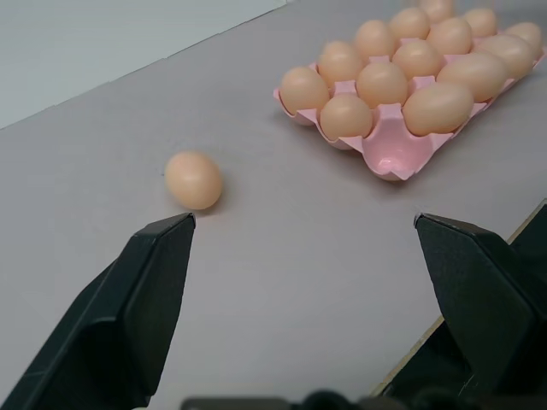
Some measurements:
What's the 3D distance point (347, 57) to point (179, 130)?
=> Roughly 158mm.
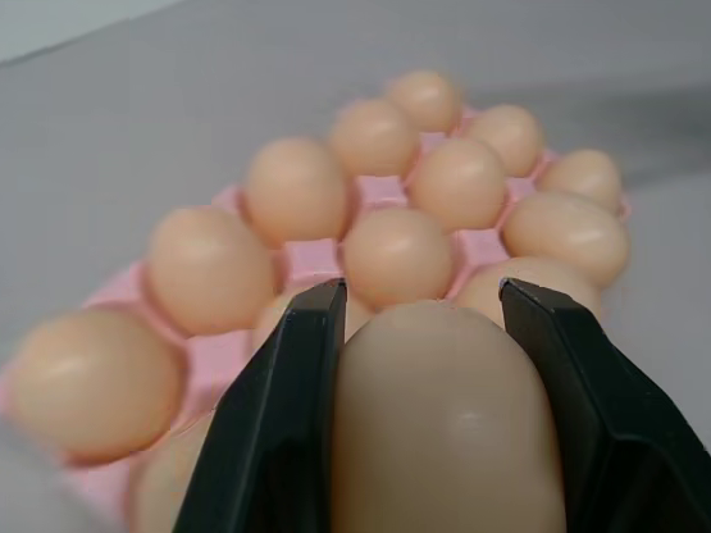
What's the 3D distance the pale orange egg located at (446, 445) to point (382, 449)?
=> Roughly 9mm.
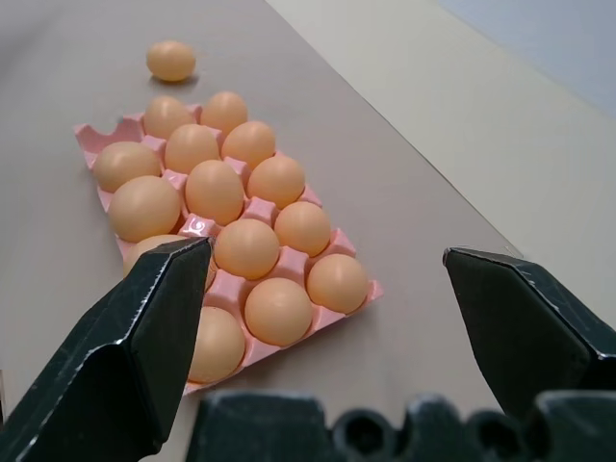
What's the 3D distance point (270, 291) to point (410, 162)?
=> Roughly 248mm.
